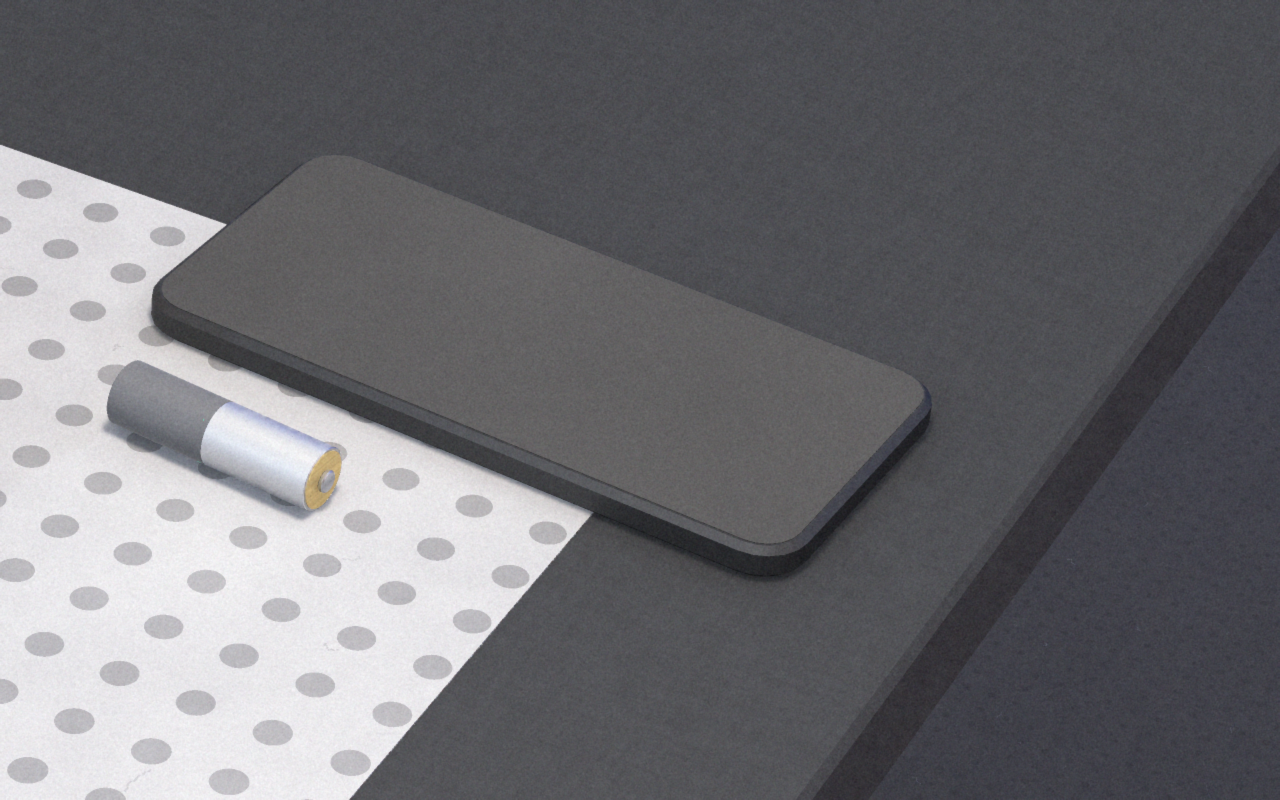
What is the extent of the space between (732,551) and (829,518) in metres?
0.02

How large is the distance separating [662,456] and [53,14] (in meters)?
0.22

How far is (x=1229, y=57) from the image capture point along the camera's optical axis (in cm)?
117.8

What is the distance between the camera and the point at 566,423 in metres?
1.02

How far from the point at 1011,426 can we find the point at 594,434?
0.311 ft

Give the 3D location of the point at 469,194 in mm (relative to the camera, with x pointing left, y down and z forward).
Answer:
(39, -47, 1099)

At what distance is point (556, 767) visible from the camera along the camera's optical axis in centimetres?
93.9

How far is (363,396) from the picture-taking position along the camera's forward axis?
3.347 ft

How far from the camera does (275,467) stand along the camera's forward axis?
0.99 m

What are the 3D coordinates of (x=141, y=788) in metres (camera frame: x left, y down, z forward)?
(0.095, 0.074, 0.922)

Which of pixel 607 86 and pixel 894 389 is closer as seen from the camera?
pixel 894 389

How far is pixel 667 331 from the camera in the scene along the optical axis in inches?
41.21

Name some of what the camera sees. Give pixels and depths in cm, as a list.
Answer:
- battery (224, 435): 99.6 cm

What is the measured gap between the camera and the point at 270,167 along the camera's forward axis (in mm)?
1100

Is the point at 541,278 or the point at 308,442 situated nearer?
the point at 308,442

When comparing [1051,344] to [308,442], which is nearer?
[308,442]

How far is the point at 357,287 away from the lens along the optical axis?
105.0 centimetres
